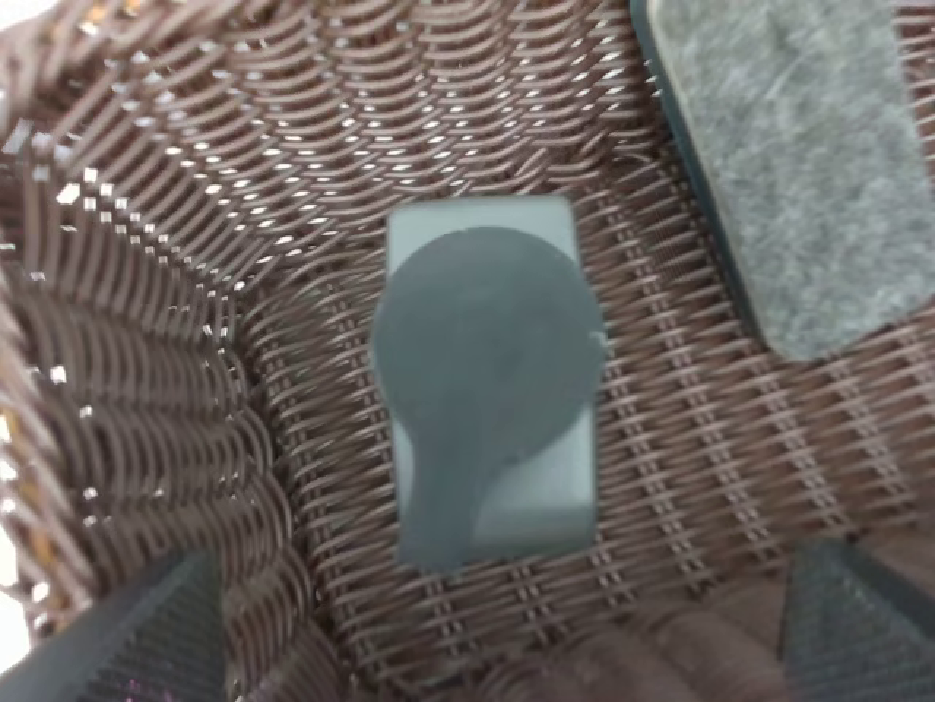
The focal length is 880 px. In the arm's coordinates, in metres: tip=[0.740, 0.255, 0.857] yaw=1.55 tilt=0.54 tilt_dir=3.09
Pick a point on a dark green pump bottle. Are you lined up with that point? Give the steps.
Dark green pump bottle: pixel (490, 386)
Where the gripper would land: (492, 558)
Error right in the image: about -0.002 m
Error up in the image: about 0.026 m
Image right, in the arm's axes = (cos(yaw), sin(yaw)) = (cos(1.55), sin(1.55)) = (0.021, 1.000)
Image up, in the arm's axes = (-sin(yaw), cos(yaw)) = (-1.000, 0.021)
Move = error right * image right + error up * image up = -0.002 * (0.021, 1.000) + 0.026 * (-1.000, 0.021) = (-0.026, -0.001) m
New position = tip + move = (0.740, 0.255) + (-0.026, -0.001) = (0.714, 0.254) m
Distance to move = sqrt((-0.026)^2 + (-0.001)^2) = 0.026 m
Lined up (within 0.02 m)? 0.026 >= 0.02, so no
